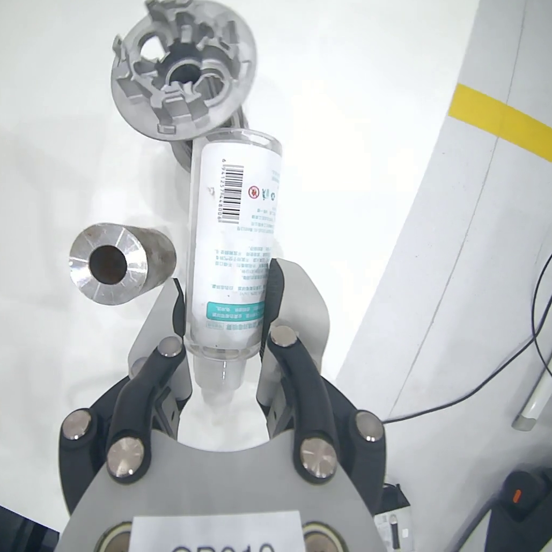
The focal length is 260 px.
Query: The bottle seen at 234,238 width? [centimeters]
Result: approximately 3 centimeters
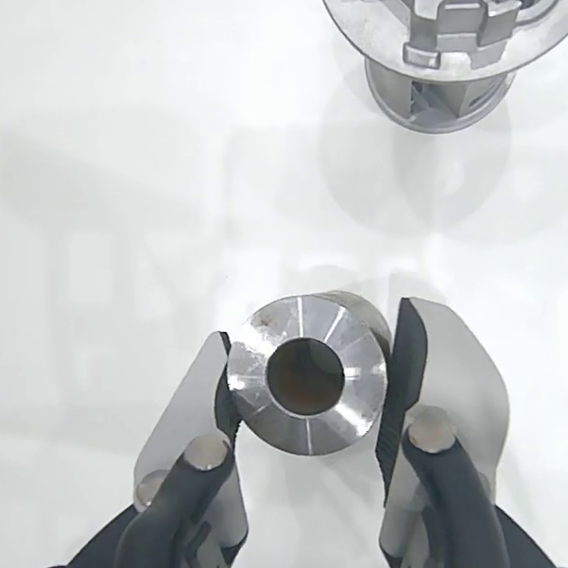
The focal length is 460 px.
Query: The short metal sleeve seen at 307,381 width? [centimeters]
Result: approximately 4 centimeters
